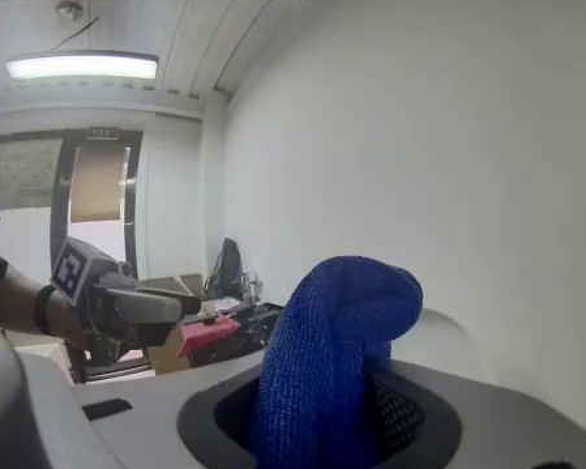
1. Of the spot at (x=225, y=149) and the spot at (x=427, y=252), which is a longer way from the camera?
the spot at (x=225, y=149)
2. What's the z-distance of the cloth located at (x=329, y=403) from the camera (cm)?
around 6.1 cm
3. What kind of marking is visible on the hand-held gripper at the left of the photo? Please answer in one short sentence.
It bears a square black-and-white marker.
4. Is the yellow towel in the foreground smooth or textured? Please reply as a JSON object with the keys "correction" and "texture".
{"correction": "The towel in the foreground is blue, not yellow.", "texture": "textured"}
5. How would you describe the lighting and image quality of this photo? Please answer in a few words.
Bright indoor lighting, slightly soft, wide-angle distortion.
